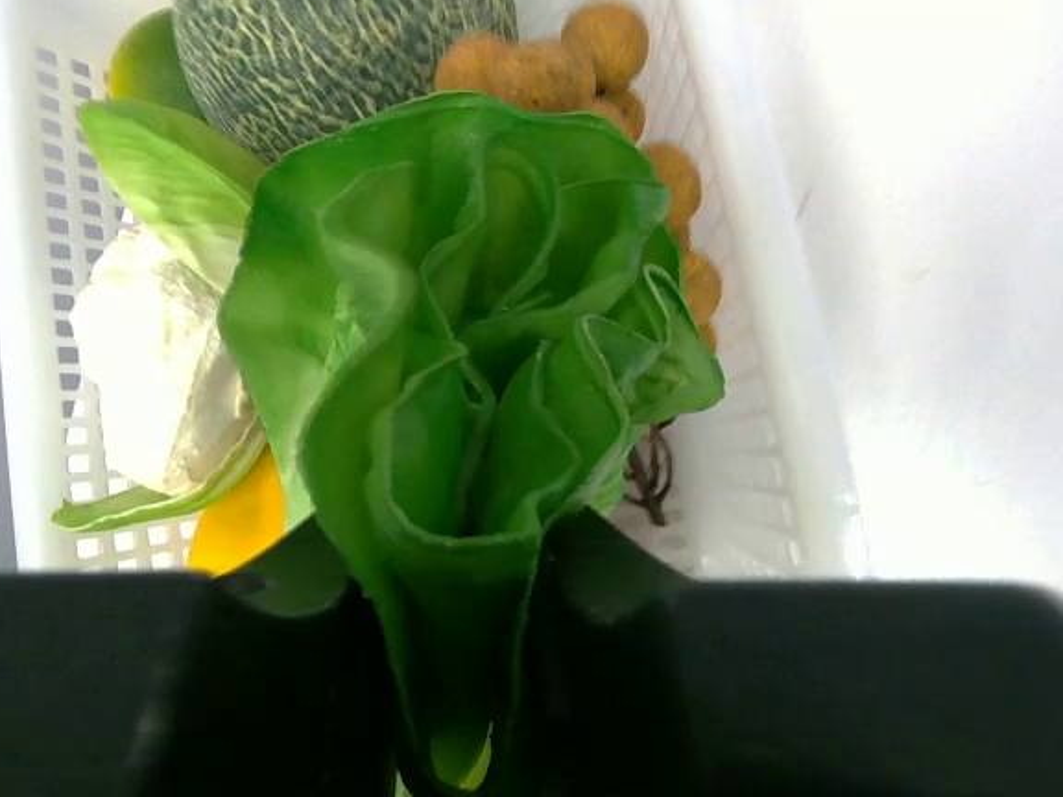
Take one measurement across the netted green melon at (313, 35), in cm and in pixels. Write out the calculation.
Real size ≈ 11.0 cm
Edges: (176, 35), (515, 35)
Apparent size = 515 − 176 = 339 px
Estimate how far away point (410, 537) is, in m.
0.081
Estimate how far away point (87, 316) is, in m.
0.223
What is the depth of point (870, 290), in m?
0.258
